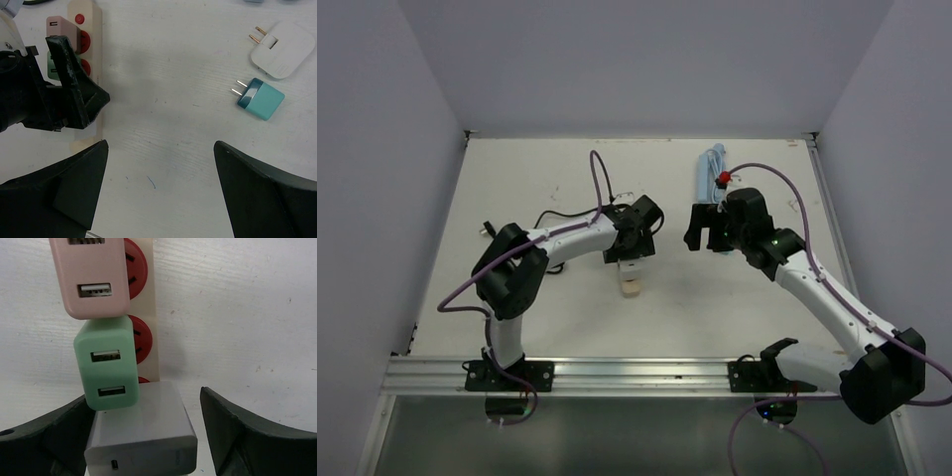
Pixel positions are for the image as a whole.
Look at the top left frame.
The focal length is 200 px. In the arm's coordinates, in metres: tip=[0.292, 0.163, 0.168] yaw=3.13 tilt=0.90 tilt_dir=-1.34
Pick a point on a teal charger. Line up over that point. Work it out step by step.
Teal charger: at (261, 99)
Going straight down, the gripper lands at: (190, 132)
Gap right in the picture ≈ 0.093 m
Gap up in the picture ≈ 0.046 m
Picture right, in the arm's axes = (cos(yaw), sin(yaw)) = (cos(3.13), sin(3.13)) = (-1.000, 0.012)
Picture up, in the arm's axes = (-sin(yaw), cos(yaw)) = (-0.012, -1.000)
Move = gap right × picture right + gap up × picture up = 0.093 × (-1.000, 0.012) + 0.046 × (-0.012, -1.000) = (-0.094, -0.045) m
Goal = tip + move = (0.292, 0.163) + (-0.094, -0.045) = (0.198, 0.118) m
Distance to move = √((-0.094)² + (-0.045)²) = 0.104 m
Already lined up (within 0.02 m)? 0.104 ≥ 0.02, so no
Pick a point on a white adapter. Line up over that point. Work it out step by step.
White adapter: at (282, 49)
Going straight down, the gripper lands at: (190, 132)
Gap right in the picture ≈ 0.119 m
Gap up in the picture ≈ 0.108 m
Picture right, in the arm's axes = (cos(yaw), sin(yaw)) = (cos(3.13), sin(3.13)) = (-1.000, 0.012)
Picture up, in the arm's axes = (-sin(yaw), cos(yaw)) = (-0.012, -1.000)
Move = gap right × picture right + gap up × picture up = 0.119 × (-1.000, 0.012) + 0.108 × (-0.012, -1.000) = (-0.120, -0.107) m
Goal = tip + move = (0.292, 0.163) + (-0.120, -0.107) = (0.172, 0.056) m
Distance to move = √((-0.120)² + (-0.107)²) = 0.161 m
Already lined up (within 0.02 m)? 0.161 ≥ 0.02, so no
